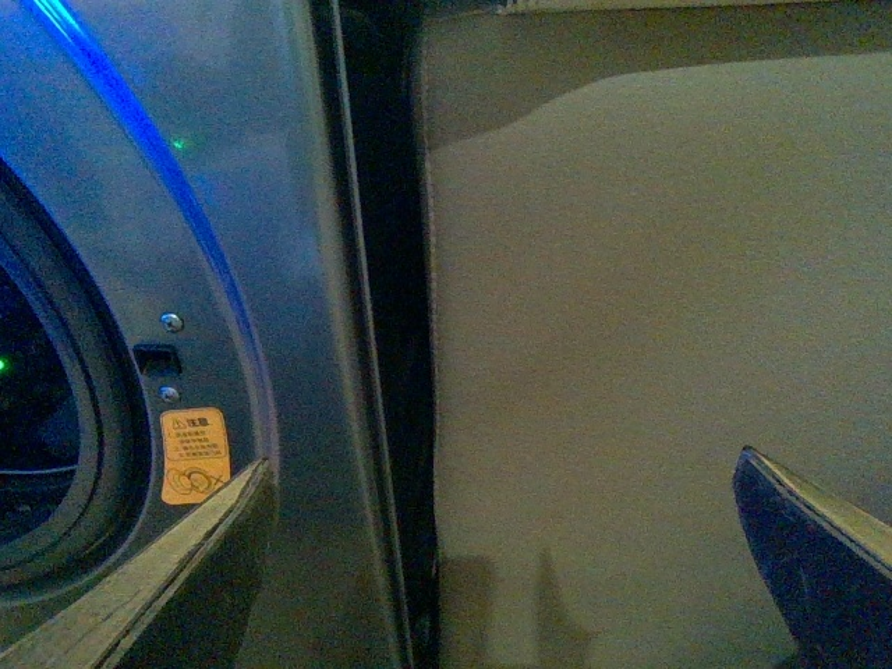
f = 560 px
[request] Tell the distance of the fingers tips to the sticker at pixel (194, 455). I need it in cm.
[reply] 21.4 cm
